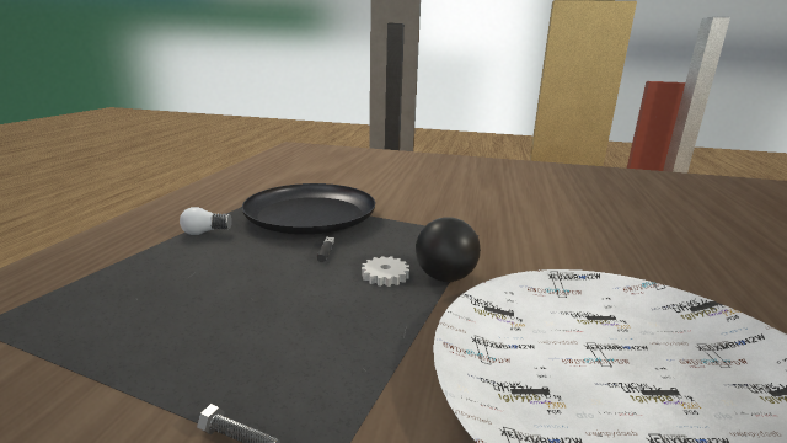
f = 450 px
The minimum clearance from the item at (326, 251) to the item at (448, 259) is 8.7 centimetres.
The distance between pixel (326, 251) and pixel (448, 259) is 12.5 centimetres.
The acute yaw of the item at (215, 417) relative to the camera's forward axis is 67°.
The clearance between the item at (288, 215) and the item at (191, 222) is 1.5 centimetres.
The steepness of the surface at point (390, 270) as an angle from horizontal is 5°.
